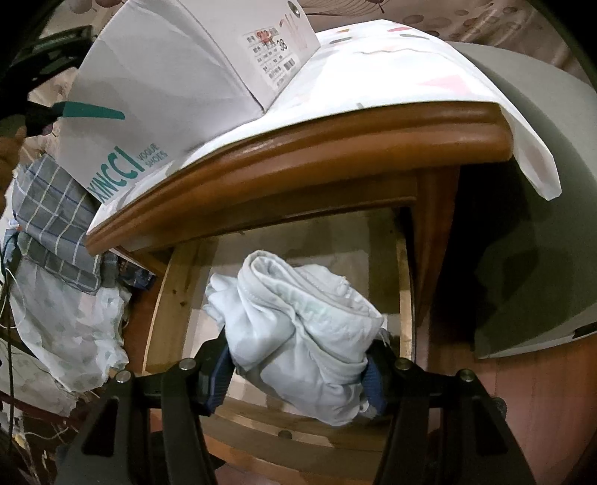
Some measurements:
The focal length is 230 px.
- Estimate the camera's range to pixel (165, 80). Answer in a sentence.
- It's 81 mm away.
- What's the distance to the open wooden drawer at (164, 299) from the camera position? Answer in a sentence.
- It's about 335 mm away.
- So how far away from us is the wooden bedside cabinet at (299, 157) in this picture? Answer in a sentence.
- The depth is 91 mm.
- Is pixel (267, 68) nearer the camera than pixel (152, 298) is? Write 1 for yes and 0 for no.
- 1
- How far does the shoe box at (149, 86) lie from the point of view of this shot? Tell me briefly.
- Maybe 83 mm.
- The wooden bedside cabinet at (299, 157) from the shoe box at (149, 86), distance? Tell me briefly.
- Looks like 101 mm.
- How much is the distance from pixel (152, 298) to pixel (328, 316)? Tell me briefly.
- About 1085 mm.
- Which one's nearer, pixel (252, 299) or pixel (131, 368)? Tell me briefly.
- Pixel (252, 299), I think.
